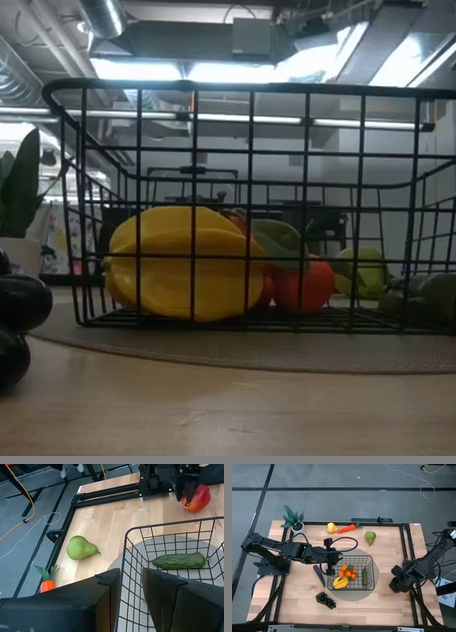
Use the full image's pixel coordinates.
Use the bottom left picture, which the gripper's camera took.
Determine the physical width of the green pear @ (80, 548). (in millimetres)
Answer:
Roughly 86 mm.
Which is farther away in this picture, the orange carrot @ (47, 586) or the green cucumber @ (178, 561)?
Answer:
The orange carrot.
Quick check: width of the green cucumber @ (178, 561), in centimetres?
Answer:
Roughly 4.0 cm.
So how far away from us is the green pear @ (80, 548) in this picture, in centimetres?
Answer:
Roughly 50.4 cm.
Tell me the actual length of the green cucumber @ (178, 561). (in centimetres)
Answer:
Roughly 14.3 cm.
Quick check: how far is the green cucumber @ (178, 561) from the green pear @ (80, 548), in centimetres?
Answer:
Roughly 30.5 cm.
